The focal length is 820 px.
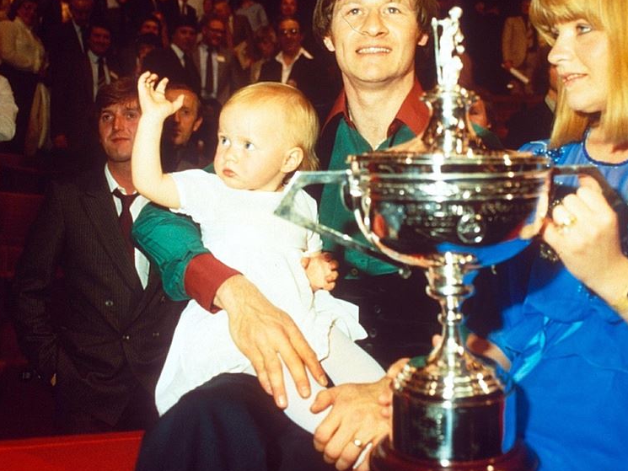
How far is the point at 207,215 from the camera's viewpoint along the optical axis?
1.77 meters

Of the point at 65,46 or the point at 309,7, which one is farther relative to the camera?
the point at 309,7

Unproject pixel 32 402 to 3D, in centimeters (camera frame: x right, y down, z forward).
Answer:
(-129, 77, 385)

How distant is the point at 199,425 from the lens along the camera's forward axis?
139cm

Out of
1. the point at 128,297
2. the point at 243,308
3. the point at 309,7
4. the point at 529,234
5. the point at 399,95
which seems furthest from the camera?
the point at 309,7

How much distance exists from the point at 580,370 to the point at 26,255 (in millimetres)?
2233

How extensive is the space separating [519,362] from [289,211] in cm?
54

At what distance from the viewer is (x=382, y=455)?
3.72 feet

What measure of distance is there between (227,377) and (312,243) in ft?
1.34

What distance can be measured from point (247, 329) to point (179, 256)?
0.97 ft

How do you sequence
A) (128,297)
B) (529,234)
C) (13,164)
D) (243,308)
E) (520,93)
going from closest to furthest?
(529,234) → (243,308) → (128,297) → (13,164) → (520,93)

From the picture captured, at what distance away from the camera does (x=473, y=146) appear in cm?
110

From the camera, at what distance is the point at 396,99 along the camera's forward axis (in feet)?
6.72

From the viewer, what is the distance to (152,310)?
2.78 m

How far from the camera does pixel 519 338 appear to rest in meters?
1.45

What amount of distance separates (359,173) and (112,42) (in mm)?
6521

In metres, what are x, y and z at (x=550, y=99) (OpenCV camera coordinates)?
(1.21, -0.70, 4.11)

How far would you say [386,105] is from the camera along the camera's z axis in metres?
2.04

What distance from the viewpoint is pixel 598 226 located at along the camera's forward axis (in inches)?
41.7

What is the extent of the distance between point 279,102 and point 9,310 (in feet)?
5.87

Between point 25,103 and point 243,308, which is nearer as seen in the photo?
point 243,308

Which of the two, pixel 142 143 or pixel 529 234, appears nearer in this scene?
pixel 529 234

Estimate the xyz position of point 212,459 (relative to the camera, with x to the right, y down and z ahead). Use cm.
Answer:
(-17, 37, 137)
